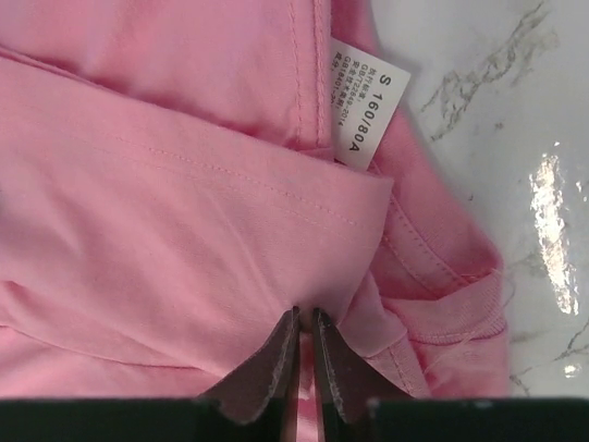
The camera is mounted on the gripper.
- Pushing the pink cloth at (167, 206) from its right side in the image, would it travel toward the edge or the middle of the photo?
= the edge
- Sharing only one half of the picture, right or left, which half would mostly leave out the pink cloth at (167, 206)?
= right
